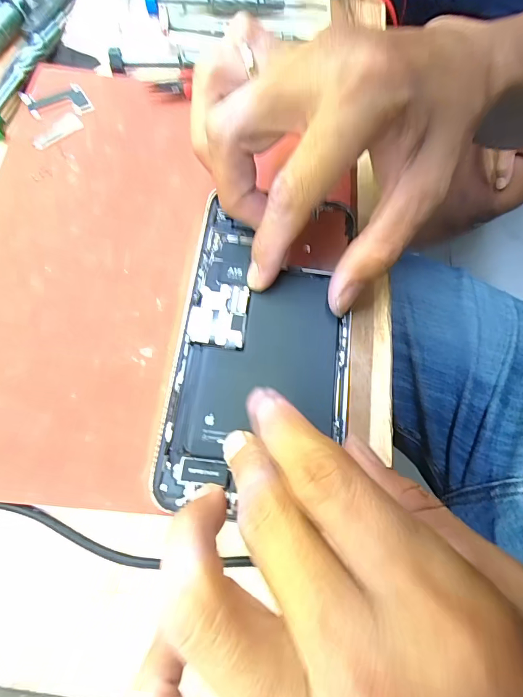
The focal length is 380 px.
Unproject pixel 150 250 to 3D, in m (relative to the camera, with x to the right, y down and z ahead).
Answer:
(-0.056, -0.050, 0.192)

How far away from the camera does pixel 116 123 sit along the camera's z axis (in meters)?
0.223

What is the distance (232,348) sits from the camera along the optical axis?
173 mm

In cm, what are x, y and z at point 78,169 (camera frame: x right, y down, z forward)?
(-10.1, -9.8, 20.9)

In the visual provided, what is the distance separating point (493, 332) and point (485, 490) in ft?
0.455

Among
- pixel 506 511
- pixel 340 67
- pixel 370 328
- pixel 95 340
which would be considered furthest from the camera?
pixel 506 511

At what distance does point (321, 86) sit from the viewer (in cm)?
13.5

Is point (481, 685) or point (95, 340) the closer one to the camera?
point (481, 685)

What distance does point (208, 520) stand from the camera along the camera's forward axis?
109 mm

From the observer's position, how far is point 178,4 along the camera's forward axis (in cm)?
26.6

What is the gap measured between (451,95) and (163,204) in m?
0.140

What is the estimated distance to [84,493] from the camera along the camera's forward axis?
15.2cm

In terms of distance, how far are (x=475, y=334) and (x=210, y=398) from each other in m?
0.284

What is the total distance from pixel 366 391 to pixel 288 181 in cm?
10.2

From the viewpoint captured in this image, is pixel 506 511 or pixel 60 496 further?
pixel 506 511

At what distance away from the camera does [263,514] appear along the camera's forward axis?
10.3 cm

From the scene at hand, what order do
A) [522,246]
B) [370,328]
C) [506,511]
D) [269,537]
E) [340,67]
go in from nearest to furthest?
[269,537] < [340,67] < [370,328] < [506,511] < [522,246]

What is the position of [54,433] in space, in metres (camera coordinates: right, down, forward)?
(-0.087, 0.036, 0.159)

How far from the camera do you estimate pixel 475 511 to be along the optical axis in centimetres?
32.0

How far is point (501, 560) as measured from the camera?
4.44 inches

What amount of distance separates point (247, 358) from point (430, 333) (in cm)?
23.9

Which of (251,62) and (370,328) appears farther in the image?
(370,328)

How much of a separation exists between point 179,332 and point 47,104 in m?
0.168
